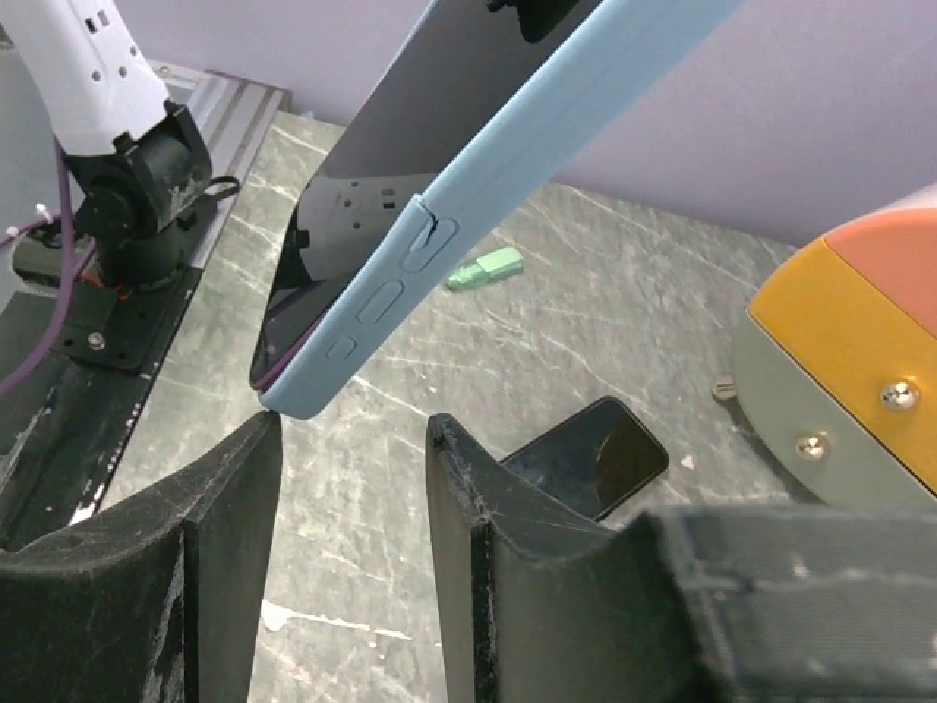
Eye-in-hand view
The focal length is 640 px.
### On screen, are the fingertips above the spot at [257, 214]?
no

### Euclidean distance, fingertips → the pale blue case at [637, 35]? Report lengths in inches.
4.0 inches

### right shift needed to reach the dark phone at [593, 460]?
yes

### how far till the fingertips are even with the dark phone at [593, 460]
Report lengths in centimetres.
17.3 centimetres

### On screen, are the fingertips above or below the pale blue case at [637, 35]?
below

